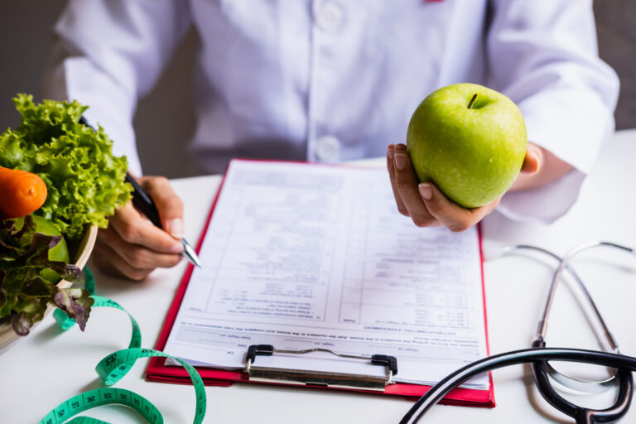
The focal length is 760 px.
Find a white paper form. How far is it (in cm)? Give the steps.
Position in the image: (331, 277)
Edge pixels: (199, 255), (483, 302)
Apparent span = √((483 − 199)² + (302 − 255)²) = 288 px
Real span ≈ 20.8 cm
Depth = focal length × real span ÷ apparent span = 760 × 20.8 ÷ 288 = 54.9 cm
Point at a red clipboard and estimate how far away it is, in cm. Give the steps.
Position in the image: (238, 375)
Edge pixels: (161, 333), (491, 383)
Apparent span = √((491 − 161)² + (383 − 333)²) = 334 px
Real span ≈ 21.6 cm
Depth = focal length × real span ÷ apparent span = 760 × 21.6 ÷ 334 = 49.1 cm
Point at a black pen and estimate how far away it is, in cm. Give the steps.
Position in the image: (151, 208)
Edge pixels: (79, 118), (199, 266)
Apparent span = √((199 − 79)² + (266 − 118)²) = 191 px
Real span ≈ 14.3 cm
Depth = focal length × real span ÷ apparent span = 760 × 14.3 ÷ 191 = 56.9 cm
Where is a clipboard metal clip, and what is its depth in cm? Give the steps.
Position in the image: (320, 374)
Edge pixels: (245, 364), (392, 376)
Apparent span = √((392 − 245)² + (376 − 364)²) = 147 px
Real span ≈ 9.5 cm
Depth = focal length × real span ÷ apparent span = 760 × 9.5 ÷ 147 = 49.1 cm
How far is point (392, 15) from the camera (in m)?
0.69
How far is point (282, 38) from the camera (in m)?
0.71
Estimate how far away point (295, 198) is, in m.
0.63
